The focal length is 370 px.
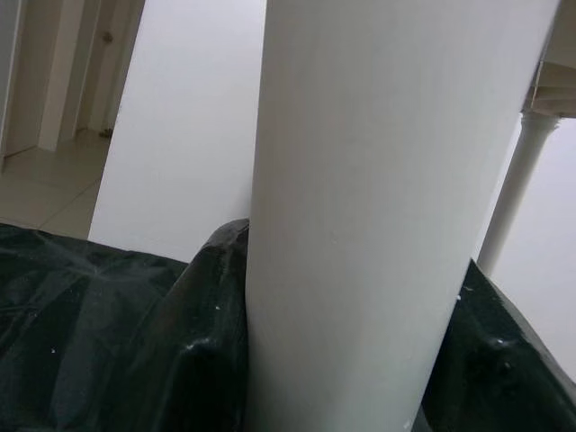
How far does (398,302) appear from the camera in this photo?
0.175 ft

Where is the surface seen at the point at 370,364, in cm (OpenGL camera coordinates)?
(1.2, -2.3, -5.6)

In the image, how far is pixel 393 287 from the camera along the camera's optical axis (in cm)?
5.3

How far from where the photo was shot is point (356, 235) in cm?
5.1

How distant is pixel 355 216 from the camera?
2.01 inches

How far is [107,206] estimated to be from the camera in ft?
1.775

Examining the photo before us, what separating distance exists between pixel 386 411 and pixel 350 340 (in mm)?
16

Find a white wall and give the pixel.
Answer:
[180,135]

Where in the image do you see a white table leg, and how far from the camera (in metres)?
(388, 199), 0.051 metres

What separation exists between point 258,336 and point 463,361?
32 millimetres

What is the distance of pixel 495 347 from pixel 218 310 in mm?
41

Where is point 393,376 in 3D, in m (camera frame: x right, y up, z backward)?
(0.016, -0.026, -0.058)

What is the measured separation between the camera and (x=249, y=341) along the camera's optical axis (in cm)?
6.0

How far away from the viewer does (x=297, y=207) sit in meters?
0.054

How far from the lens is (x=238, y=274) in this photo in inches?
2.45
